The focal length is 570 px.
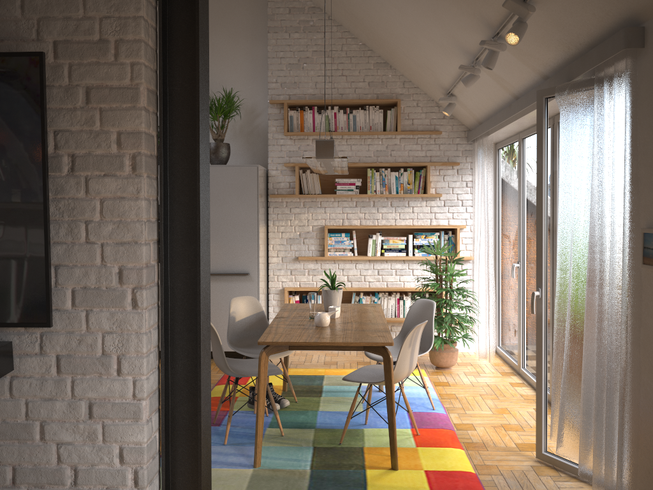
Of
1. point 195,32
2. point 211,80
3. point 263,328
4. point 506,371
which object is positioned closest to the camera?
point 195,32

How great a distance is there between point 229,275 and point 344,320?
2115mm

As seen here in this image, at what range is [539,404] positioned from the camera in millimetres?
3416

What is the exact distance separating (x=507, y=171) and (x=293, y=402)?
3.13m

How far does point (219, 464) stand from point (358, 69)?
4.31 metres

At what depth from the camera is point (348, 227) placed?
612 cm

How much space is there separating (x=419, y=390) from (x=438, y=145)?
2.68 meters

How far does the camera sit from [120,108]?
5.86 feet

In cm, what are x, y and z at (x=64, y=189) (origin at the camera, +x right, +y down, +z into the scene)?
(-83, -10, 180)

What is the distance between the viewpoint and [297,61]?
20.3 ft

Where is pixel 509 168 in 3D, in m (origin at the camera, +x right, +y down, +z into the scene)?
(1.84, -0.53, 5.67)

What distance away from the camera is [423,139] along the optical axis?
615cm

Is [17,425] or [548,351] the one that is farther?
[548,351]

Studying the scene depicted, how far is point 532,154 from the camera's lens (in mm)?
4956

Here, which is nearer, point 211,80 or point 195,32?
point 195,32

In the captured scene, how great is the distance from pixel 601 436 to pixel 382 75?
4.31 meters

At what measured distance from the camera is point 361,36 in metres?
5.98

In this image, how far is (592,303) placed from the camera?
2.99 meters

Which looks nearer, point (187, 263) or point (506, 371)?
point (187, 263)

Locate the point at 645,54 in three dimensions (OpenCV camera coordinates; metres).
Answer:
(1.46, -0.76, 2.58)

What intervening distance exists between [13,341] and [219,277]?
396 cm

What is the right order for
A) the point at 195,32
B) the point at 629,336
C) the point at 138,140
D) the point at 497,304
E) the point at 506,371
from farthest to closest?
1. the point at 497,304
2. the point at 506,371
3. the point at 629,336
4. the point at 195,32
5. the point at 138,140

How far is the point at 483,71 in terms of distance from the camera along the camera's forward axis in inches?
176
